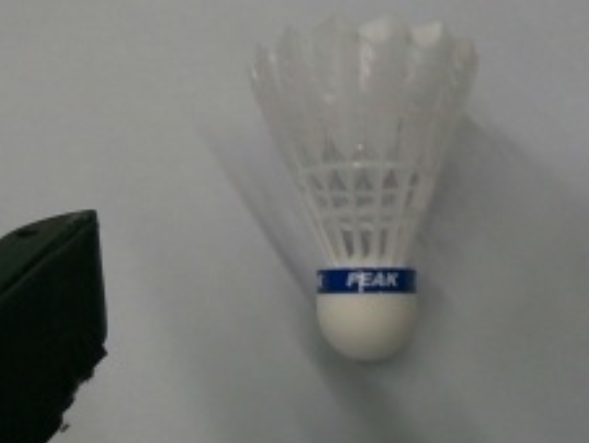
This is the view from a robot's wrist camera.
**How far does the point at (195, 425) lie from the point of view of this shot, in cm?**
Maybe 15.5 cm.

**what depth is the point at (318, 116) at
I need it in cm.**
13.7 cm, roughly.

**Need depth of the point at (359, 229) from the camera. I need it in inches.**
Close to 5.5 in.

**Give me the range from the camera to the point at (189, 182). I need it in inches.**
Looks like 7.2 in.

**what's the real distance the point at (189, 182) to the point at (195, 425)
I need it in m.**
roughly 0.072 m

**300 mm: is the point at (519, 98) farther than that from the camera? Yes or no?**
no

